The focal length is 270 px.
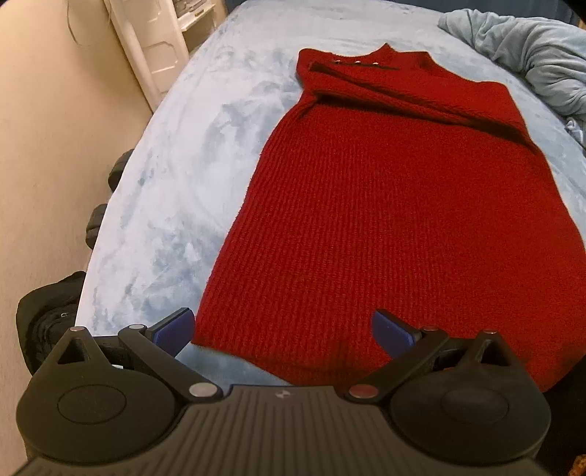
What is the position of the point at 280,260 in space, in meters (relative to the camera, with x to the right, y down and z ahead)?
(-0.005, 0.015, 0.241)

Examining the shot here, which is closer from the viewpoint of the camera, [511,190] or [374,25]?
[511,190]

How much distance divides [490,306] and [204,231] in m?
0.312

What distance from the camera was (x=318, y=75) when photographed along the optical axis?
374 millimetres

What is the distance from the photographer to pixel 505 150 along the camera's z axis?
31.8 cm

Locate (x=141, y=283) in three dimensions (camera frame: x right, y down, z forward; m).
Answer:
(-0.150, 0.041, 0.252)

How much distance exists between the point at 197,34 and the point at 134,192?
1.056 metres

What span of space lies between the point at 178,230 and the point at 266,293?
130 mm

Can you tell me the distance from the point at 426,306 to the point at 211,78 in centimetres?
52.7

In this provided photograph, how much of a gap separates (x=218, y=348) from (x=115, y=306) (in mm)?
134

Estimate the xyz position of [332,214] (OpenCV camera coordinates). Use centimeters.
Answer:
(4.7, -3.0, 27.0)

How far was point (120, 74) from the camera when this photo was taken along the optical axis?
74.3 cm

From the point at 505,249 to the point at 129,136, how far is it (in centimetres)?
116.6

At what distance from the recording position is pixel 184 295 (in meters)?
0.242

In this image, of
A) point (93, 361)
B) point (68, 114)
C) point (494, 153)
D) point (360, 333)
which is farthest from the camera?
point (68, 114)

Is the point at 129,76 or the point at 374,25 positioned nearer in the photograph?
the point at 374,25

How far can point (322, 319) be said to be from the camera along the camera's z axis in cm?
21.7

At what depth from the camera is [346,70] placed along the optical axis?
375 millimetres

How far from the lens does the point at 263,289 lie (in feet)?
0.747

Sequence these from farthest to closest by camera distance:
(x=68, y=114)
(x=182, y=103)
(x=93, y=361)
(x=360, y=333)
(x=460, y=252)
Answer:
(x=68, y=114)
(x=182, y=103)
(x=460, y=252)
(x=360, y=333)
(x=93, y=361)

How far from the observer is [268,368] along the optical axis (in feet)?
0.666

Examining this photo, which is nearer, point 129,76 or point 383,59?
point 383,59

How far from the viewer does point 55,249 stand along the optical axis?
1.870 feet
